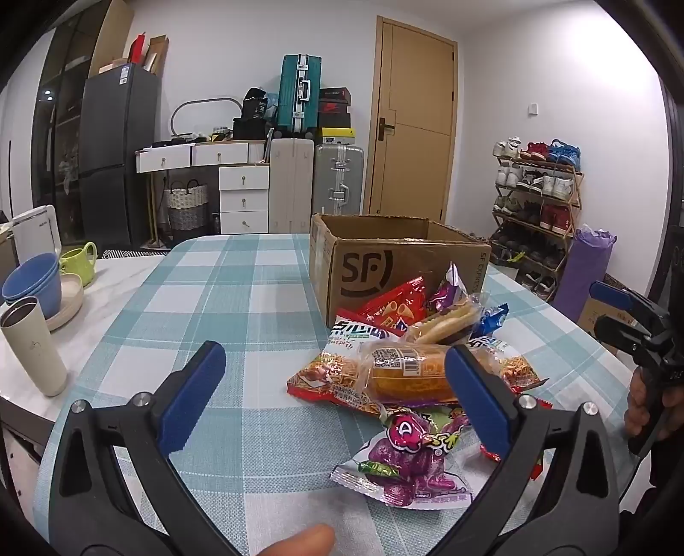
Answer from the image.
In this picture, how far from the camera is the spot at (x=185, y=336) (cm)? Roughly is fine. Roughly 29 centimetres.
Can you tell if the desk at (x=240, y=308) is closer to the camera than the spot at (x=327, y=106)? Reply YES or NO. YES
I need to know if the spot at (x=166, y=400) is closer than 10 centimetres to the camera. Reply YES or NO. YES
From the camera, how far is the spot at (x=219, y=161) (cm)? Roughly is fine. Roughly 175 centimetres from the viewpoint.
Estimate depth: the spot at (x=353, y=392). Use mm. Its depth is about 203 millimetres.
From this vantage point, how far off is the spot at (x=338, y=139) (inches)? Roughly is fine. Roughly 79 inches.
